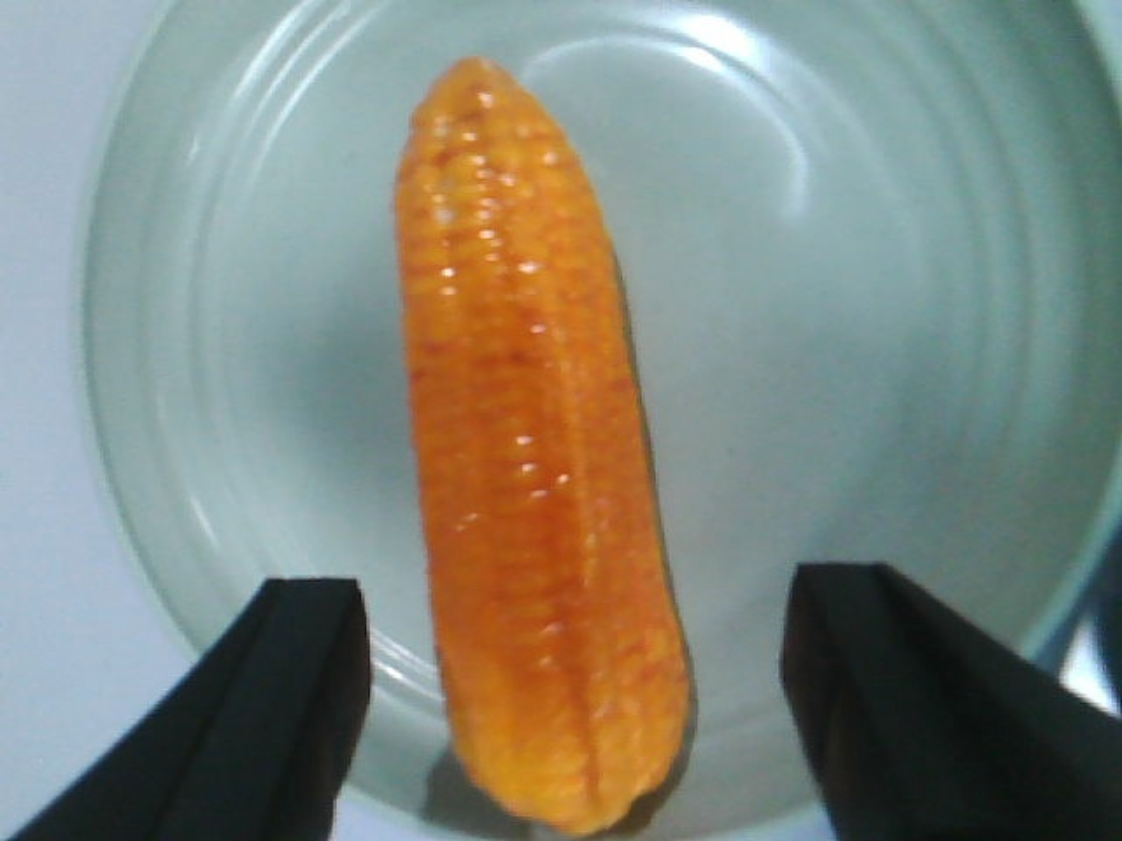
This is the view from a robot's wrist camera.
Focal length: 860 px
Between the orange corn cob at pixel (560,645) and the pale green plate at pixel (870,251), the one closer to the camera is the orange corn cob.
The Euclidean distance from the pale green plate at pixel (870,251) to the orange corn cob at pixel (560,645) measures 3.5 in.
